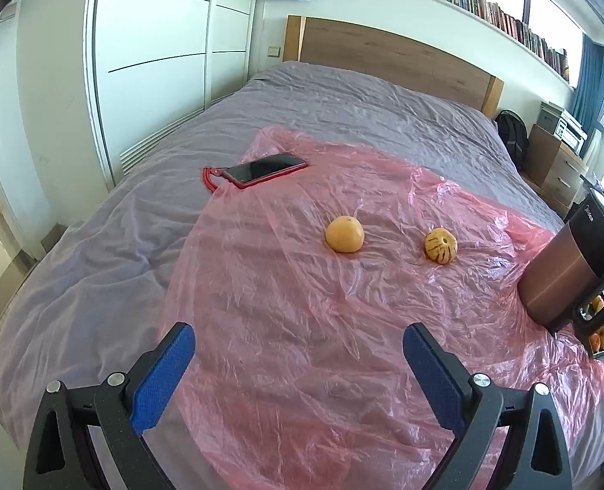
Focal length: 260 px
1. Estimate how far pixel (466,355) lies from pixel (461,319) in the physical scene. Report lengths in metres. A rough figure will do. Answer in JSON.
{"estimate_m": 0.05}
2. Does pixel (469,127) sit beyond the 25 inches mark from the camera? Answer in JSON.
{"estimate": true}
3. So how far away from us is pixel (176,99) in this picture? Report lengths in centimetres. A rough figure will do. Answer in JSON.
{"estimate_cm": 87}
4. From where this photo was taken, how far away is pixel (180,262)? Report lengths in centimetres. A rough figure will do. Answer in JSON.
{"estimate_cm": 27}
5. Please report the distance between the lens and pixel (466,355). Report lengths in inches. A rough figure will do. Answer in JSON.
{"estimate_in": 9}
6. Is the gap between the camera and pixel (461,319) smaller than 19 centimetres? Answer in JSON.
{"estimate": false}
